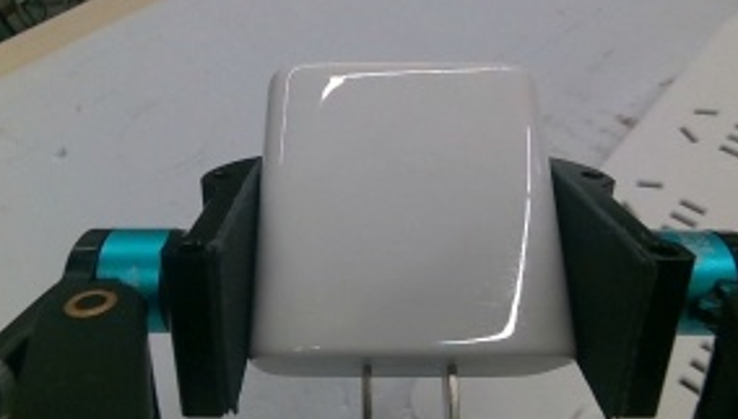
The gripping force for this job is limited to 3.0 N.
Input: Check: the white charger near x=398, y=217 nearer than 8 in to camera? Write 1 for yes and 0 for no.
Output: 1
Input: Next: the spot at pixel x=617, y=284 or the spot at pixel x=346, y=131, which is closer to the camera?
Output: spot at pixel x=617, y=284
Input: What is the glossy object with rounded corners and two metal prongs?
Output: A white charger
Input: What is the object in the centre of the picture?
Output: It is a white plug-in charger.
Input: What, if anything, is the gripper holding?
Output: A white power adapter
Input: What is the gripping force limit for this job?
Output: 3.0 N
